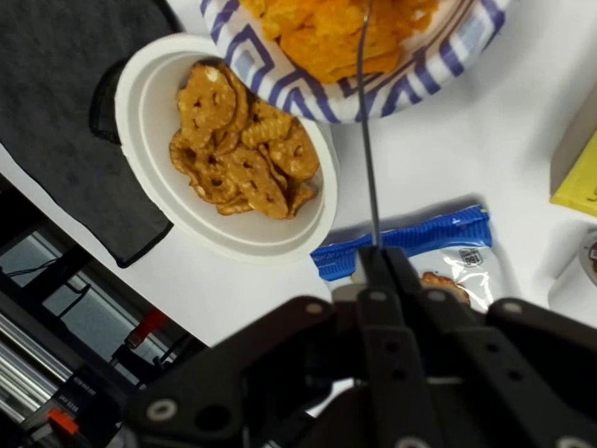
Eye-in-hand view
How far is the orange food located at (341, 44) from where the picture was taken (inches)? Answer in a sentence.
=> The range from the camera to the orange food located at (341, 44) is 7.5 in.
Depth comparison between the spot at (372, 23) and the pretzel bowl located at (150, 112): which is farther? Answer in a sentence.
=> Seen from the camera, of the spot at (372, 23) and the pretzel bowl located at (150, 112) the further one is the pretzel bowl located at (150, 112).
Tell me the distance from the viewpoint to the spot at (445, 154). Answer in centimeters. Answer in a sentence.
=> The z-distance from the camera to the spot at (445, 154) is 27.2 cm.
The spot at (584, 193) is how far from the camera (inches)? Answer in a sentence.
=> The z-distance from the camera to the spot at (584, 193) is 8.0 in.
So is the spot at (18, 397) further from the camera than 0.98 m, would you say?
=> no
